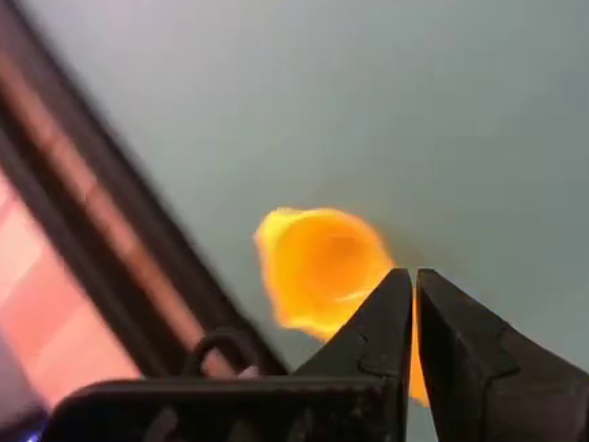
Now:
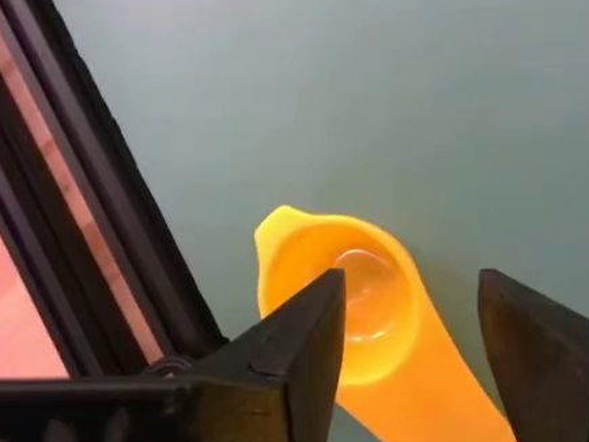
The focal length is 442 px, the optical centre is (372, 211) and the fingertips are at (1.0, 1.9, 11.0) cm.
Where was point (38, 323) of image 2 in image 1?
[103, 333]
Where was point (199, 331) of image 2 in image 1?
[226, 313]
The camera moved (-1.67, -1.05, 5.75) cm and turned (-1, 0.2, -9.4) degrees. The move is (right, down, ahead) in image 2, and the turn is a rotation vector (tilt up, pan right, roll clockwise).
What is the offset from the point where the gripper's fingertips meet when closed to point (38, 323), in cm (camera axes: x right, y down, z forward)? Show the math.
In image 1: (103, 333)
Lens distortion: small
Without the rotation = (103, 333) rotated by (1, -0.2, 9.4) degrees = (86, 280)
Shift in x = 86 - 38 = 48 px
Pixels from centre = 86 - 372 = -286 px
Depth = (focal length × move right - pixels from centre × move ahead) / shift = (442 × (-1.67) - (-286) × 5.75) / 48 = (-738.14 - (-1644.5)) / 48 = 906.36 / 48 = 18.9 cm
Right of the camera ≈ -14.5 cm
Down from the camera ≈ 4.8 cm
Offset = (right, down, depth) - fingertips = (-14.5, 4.8, 18.9) - (1.0, 1.9, 11.0) = (-15.5, 2.9, 7.9) cm
Would closing now pinch that exact spot? no
